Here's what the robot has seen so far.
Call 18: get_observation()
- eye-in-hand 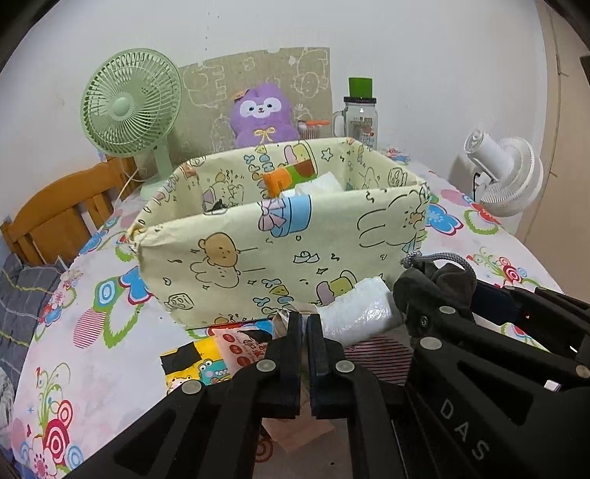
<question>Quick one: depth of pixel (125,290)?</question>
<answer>0.222 metres</answer>
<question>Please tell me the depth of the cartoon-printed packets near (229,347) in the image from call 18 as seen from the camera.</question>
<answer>0.134 metres</answer>
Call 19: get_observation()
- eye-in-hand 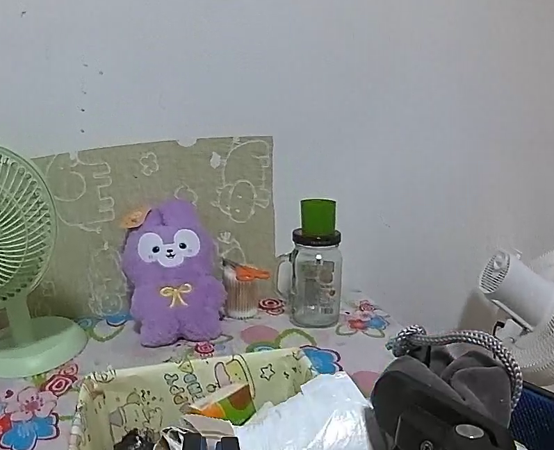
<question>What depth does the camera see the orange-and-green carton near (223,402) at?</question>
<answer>0.321 metres</answer>
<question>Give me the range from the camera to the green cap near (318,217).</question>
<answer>0.624 metres</answer>
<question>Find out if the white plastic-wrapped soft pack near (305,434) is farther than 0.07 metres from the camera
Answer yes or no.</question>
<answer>yes</answer>
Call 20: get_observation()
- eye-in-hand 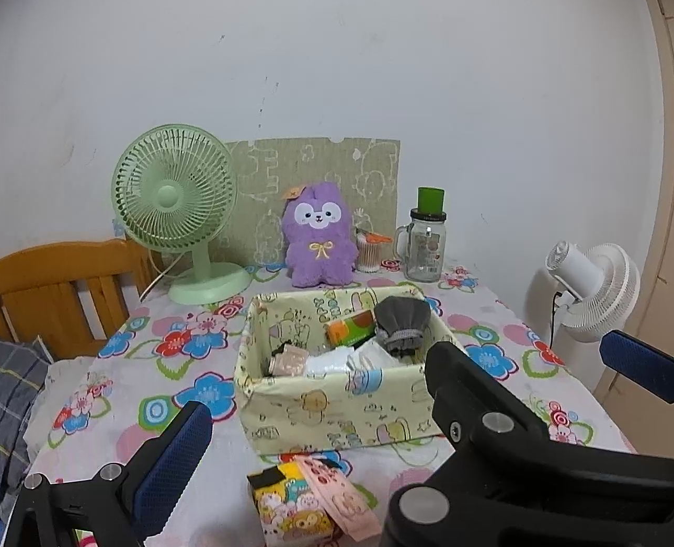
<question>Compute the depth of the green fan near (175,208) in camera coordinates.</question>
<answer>0.451 metres</answer>
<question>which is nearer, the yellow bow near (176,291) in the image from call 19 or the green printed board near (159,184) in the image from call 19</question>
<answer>the yellow bow</answer>
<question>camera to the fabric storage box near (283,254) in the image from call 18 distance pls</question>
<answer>0.139 metres</answer>
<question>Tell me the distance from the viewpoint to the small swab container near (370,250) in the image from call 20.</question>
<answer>0.674 metres</answer>
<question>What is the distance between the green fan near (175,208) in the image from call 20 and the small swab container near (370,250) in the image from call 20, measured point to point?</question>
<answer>0.396 metres</answer>
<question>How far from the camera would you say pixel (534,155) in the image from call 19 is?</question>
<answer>0.893 metres</answer>
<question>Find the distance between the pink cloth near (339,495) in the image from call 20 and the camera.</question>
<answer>0.208 metres</answer>
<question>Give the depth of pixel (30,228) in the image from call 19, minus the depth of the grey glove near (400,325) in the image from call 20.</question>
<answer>0.132 metres</answer>
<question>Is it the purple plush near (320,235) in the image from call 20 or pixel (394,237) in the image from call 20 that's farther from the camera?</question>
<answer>pixel (394,237) in the image from call 20</answer>
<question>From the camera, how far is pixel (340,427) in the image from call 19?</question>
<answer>0.130 metres</answer>
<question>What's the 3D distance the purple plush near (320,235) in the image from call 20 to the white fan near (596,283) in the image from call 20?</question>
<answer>0.709 metres</answer>
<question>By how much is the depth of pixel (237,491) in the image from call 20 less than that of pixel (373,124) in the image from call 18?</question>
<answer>0.233 metres</answer>
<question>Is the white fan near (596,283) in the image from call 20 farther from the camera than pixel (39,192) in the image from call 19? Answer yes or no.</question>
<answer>yes</answer>
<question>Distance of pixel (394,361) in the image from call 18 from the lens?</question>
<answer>0.140 metres</answer>
